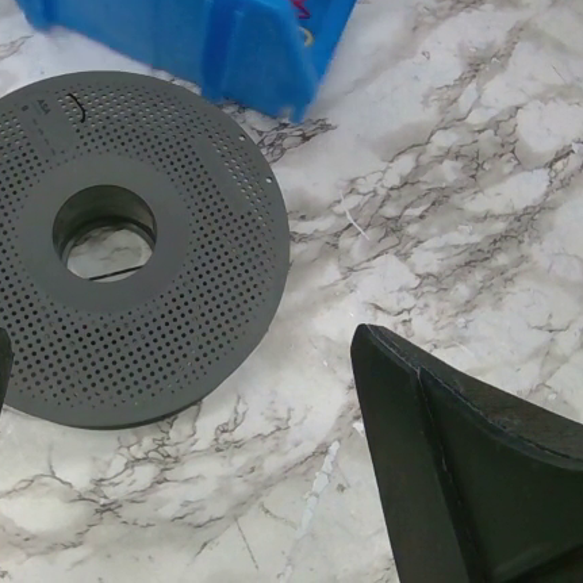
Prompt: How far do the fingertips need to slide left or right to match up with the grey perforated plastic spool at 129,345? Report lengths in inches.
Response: Left 1.3 inches

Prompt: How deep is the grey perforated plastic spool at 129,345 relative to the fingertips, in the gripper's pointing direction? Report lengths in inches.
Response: 3.0 inches

